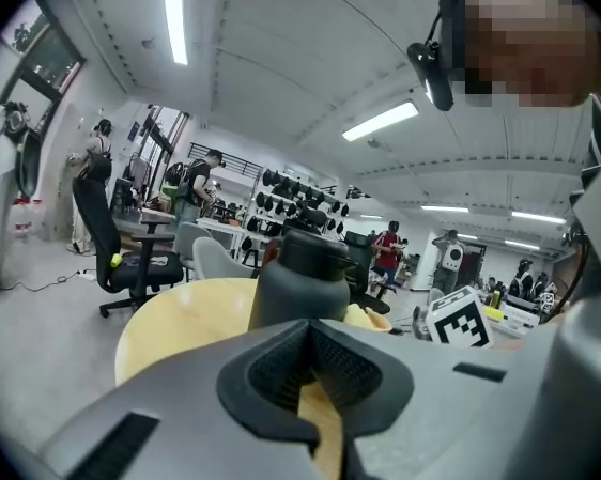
Taking point (328, 109) as the reference, point (367, 137) is farther away by 38 centimetres.
Taking point (361, 134) as the reference, point (410, 161) is farther away by 71 centimetres.
Taking point (204, 304) as the reference, point (318, 107) is farther away by 178 centimetres.
The camera depth at point (338, 111) is 197 centimetres.
The straight-line distance between point (204, 304) and point (410, 161) is 378 centimetres.
